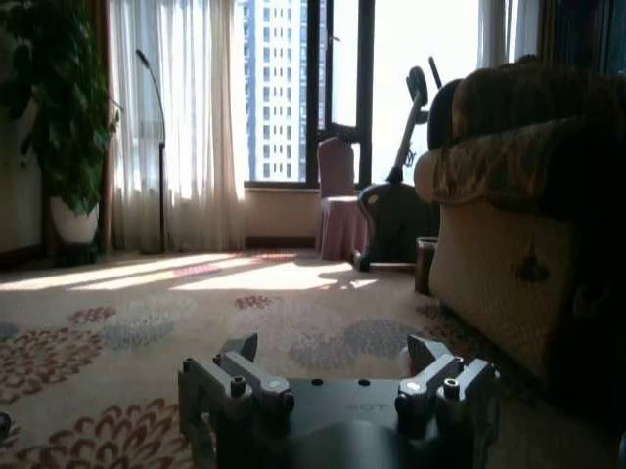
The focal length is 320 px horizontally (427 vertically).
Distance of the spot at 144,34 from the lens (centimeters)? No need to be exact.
310
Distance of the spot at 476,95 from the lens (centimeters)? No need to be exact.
151
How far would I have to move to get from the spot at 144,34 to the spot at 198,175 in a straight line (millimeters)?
1137
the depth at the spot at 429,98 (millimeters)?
2747
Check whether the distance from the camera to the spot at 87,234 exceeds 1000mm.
yes
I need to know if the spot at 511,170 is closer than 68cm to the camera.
no
